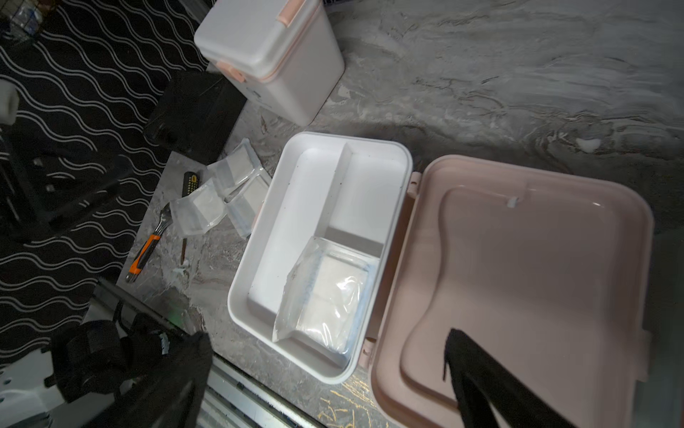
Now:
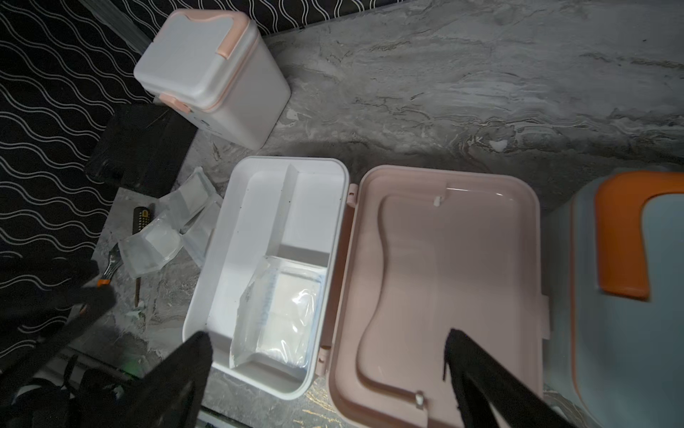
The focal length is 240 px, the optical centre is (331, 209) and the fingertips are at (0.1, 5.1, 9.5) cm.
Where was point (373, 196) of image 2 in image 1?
[436, 188]
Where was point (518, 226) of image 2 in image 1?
[617, 245]
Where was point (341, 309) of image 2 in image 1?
[390, 304]
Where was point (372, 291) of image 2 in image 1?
[424, 292]
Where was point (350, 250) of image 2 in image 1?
[405, 245]
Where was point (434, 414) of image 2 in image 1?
out of view
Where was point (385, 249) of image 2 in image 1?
[444, 249]
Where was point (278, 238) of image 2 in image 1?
[327, 220]
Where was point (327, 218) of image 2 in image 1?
[383, 206]
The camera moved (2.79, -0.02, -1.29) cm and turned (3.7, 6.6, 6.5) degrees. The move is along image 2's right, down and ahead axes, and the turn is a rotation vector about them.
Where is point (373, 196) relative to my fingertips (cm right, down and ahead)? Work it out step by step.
Same point in image 1: (436, 188)
Lens distortion: small
With the camera's turn undone = (436, 188) rotated by (-3.7, -6.6, -6.5) degrees = (402, 194)
Shift in x = 402 - 373 = 29 px
Pixels from centre = 402 - 331 = 71 px
Depth = (focal length × move right - pixels from centre × move ahead) / shift = (240 × 2.79 - 71 × (-1.29)) / 29 = (669.6 - (-91.59)) / 29 = 761.19 / 29 = 26.2 cm
Right of the camera = (x - centre x) × depth / focal length = (373 - 331) × 26.2 / 240 = 4.6 cm
Down from the camera = (y - centre y) × depth / focal length = (196 - 209) × 26.2 / 240 = -1.4 cm
Offset = (right, down, depth) - fingertips = (4.6, -1.4, 26.2) - (0.1, 5.1, 9.5) = (4.5, -6.5, 16.7) cm
Is that point where the fingertips would close? no
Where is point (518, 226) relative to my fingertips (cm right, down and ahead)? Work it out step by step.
Same point in image 1: (617, 245)
Lens distortion: small
With the camera's turn undone = (617, 245) rotated by (-3.7, -6.6, -6.5) degrees = (562, 228)
Shift in x = 562 - 518 = 44 px
Pixels from centre = 562 - 331 = 231 px
Depth = (focal length × move right - pixels from centre × move ahead) / shift = (240 × 2.79 - 231 × (-1.29)) / 44 = (669.6 - (-297.99)) / 44 = 967.59 / 44 = 22.0 cm
Right of the camera ≈ 17.3 cm
Down from the camera ≈ 1.4 cm
Offset = (right, down, depth) - fingertips = (17.3, 1.4, 22.0) - (0.1, 5.1, 9.5) = (17.2, -3.7, 12.5) cm
Is that point where the fingertips would close? no
